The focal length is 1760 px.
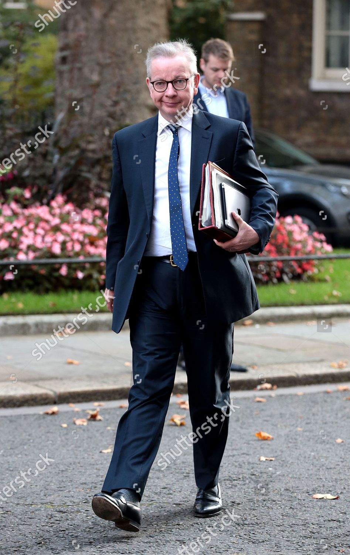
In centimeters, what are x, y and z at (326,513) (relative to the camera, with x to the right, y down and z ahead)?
(68, 106, 791)

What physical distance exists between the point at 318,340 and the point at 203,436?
8.61 meters

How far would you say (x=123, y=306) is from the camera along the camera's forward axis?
24.6 ft

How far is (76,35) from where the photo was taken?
23625 millimetres

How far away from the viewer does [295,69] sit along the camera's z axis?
40719 millimetres

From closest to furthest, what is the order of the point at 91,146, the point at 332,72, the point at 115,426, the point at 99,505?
the point at 99,505 < the point at 115,426 < the point at 91,146 < the point at 332,72

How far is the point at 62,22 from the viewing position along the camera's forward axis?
79.0ft

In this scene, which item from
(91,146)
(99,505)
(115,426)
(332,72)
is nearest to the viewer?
(99,505)

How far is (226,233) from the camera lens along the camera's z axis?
6.99m

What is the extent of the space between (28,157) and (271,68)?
2018cm

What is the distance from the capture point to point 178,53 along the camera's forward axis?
7223 mm

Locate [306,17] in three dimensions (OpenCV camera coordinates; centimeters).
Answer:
(305, -604, 4091)

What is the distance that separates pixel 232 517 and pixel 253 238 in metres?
1.40

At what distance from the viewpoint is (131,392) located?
7504 mm

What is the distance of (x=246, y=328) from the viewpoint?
17.4m

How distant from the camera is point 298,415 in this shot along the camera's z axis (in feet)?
38.6

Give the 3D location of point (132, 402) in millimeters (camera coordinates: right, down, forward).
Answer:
(-179, 527, 7410)

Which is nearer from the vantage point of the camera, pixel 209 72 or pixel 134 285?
pixel 134 285

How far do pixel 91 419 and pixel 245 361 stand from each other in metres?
3.00

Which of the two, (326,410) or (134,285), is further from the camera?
(326,410)

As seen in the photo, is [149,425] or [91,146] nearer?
[149,425]

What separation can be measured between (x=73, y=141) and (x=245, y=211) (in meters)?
14.2

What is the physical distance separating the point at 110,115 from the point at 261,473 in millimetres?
13107
